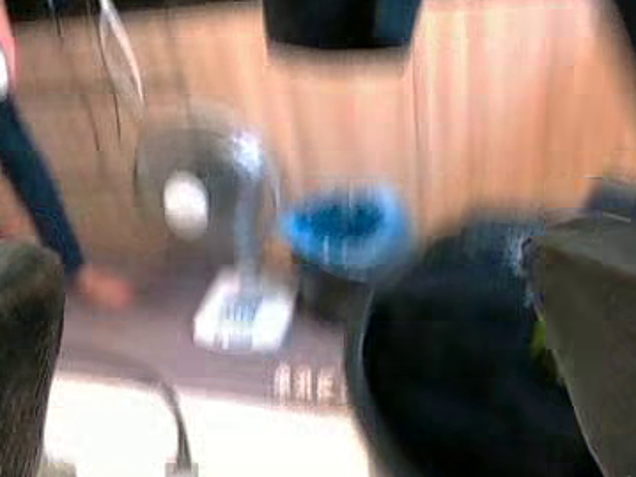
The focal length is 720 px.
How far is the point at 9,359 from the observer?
2.81 inches

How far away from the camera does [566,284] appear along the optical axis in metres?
0.092

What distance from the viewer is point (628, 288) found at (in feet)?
0.257

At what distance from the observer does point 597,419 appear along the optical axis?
8.8 centimetres

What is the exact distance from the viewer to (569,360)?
9.3 centimetres

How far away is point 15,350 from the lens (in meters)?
0.073

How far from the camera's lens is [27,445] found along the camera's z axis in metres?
0.079

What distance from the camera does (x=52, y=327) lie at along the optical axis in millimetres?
90

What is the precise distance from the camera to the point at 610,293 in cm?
8.2
